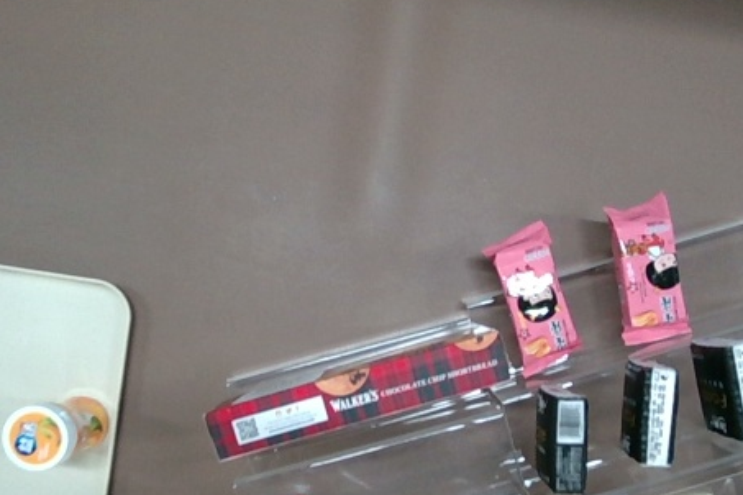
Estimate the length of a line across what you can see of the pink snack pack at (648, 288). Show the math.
Actual size ~ 11.6 cm
Opposite edges: (635, 208), (657, 340)
Apparent size = sqrt((657 - 635)**2 + (340 - 208)**2) = 134 px
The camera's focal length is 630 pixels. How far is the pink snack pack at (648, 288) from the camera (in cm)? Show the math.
Distance = focal length * actual size / apparent size = 630 * 11.6 / 134 = 54.5 cm
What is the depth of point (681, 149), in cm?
59.9
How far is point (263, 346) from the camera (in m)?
0.599
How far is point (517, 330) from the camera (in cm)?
54.0
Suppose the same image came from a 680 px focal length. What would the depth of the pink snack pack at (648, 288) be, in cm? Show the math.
Distance = focal length * actual size / apparent size = 680 * 11.6 / 134 = 58.9 cm
